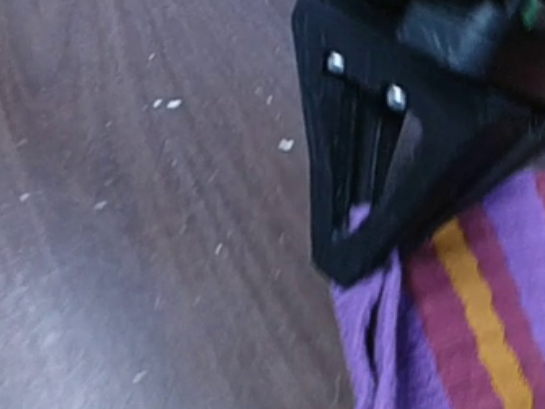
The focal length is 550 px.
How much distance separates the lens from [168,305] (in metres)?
0.173

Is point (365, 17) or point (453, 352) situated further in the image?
point (453, 352)

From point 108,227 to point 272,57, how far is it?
9.9cm

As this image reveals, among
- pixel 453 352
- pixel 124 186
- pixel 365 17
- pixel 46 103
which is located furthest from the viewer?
pixel 46 103

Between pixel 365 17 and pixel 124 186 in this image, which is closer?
pixel 365 17

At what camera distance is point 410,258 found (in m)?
0.169

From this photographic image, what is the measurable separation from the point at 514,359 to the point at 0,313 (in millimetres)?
169

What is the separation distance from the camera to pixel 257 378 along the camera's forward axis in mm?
159

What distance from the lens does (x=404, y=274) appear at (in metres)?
0.167

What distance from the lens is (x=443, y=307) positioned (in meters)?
0.161

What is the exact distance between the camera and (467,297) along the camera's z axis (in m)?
0.162

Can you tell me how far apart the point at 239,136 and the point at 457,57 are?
0.410ft

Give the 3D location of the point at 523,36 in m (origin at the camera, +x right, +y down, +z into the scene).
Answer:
(0.046, -0.032, 0.093)

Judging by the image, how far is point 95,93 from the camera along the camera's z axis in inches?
8.85

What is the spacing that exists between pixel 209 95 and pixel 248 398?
0.120 meters

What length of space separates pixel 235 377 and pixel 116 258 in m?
0.058

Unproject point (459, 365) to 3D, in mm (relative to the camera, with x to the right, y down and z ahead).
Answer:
(54, 48, 151)

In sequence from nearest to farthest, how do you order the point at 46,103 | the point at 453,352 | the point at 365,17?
the point at 365,17 → the point at 453,352 → the point at 46,103

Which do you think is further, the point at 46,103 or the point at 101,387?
the point at 46,103

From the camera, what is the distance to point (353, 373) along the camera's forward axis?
15.4 cm

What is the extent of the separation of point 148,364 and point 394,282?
0.258ft

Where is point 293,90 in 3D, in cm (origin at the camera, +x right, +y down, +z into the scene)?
(0.8, -4.6, 21.9)

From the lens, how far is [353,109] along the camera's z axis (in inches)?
6.05
